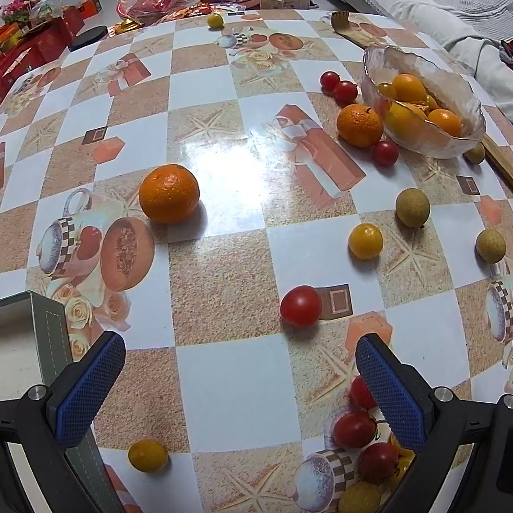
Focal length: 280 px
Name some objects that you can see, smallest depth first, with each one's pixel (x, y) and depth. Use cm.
red cherry tomato: [378, 461], 10.4 cm
red cherry tomato: [353, 429], 11.5 cm
yellow cherry tomato: [146, 455], 11.5 cm
red cherry tomato: [360, 394], 12.4 cm
red cherry tomato: [301, 307], 14.0 cm
yellow cherry tomato: [366, 241], 15.1 cm
orange tangerine: [170, 193], 15.6 cm
orange tangerine: [447, 120], 16.7 cm
orange tangerine: [359, 125], 17.5 cm
red cherry tomato: [384, 153], 17.8 cm
clear glass bowl: [451, 92], 18.2 cm
orange tangerine: [407, 87], 18.8 cm
red cherry tomato: [344, 92], 20.6 cm
red cherry tomato: [328, 80], 21.2 cm

